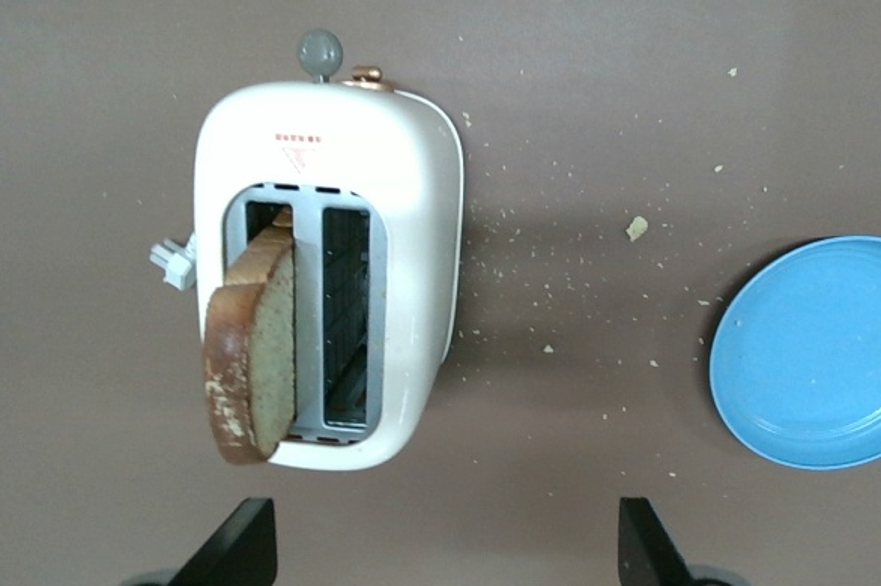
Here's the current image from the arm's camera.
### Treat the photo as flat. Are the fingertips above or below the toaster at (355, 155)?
below

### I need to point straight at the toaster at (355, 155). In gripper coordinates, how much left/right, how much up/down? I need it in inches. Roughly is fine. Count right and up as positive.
[-2, 5]

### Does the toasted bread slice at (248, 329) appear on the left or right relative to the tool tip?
left

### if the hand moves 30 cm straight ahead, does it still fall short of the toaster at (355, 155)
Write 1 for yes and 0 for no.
0

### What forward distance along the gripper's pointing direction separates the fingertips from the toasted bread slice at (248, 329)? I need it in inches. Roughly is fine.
4

